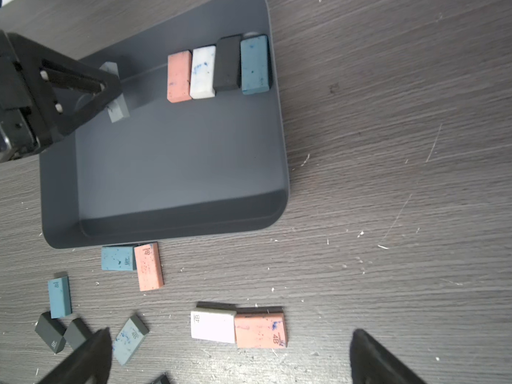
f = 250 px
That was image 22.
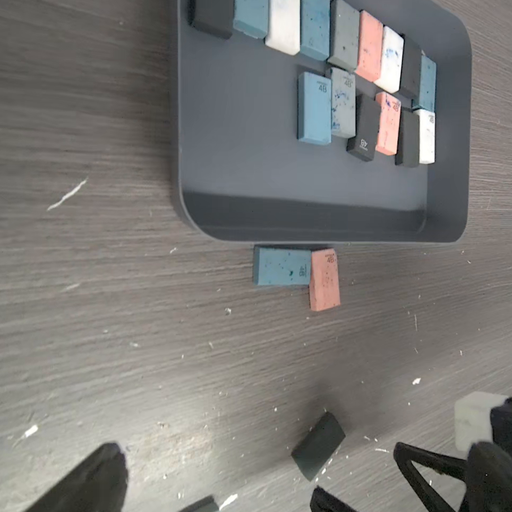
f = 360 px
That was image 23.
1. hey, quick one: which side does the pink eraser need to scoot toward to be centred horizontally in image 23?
left
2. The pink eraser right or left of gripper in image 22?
left
